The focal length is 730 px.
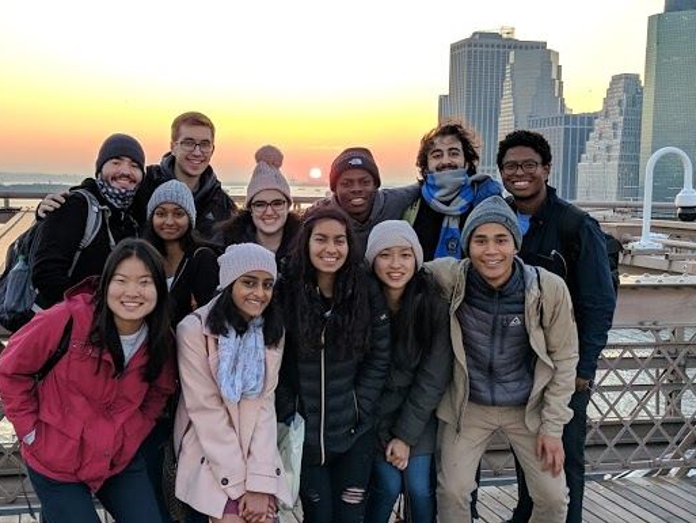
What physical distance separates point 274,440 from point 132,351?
675 mm

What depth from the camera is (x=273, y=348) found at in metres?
2.92

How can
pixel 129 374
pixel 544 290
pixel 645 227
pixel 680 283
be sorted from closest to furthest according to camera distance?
1. pixel 129 374
2. pixel 544 290
3. pixel 680 283
4. pixel 645 227

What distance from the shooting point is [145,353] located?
2805 mm

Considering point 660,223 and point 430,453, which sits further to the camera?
point 660,223

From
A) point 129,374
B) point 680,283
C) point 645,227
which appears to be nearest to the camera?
point 129,374

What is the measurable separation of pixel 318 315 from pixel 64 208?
1.20 meters

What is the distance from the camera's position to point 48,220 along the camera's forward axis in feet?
9.97

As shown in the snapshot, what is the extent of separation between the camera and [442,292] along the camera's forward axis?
3.41 m

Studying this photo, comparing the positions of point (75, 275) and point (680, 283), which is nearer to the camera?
point (75, 275)

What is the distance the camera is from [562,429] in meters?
3.47

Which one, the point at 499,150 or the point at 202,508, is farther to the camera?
the point at 499,150

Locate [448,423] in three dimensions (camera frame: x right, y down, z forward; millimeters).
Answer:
(461, 757, 3509)

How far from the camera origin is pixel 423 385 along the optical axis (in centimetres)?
337

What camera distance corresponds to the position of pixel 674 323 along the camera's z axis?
4.75 meters

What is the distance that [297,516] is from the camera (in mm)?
4220

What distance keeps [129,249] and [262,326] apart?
0.61 meters

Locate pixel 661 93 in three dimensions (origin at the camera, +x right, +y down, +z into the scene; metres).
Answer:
(31.36, -16.99, 78.87)

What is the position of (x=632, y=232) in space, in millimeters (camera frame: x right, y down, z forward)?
(4460, -445, 12256)

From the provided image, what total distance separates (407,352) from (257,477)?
2.82ft

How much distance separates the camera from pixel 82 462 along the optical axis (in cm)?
271

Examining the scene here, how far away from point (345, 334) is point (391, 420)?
607mm

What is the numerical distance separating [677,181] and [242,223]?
258 feet
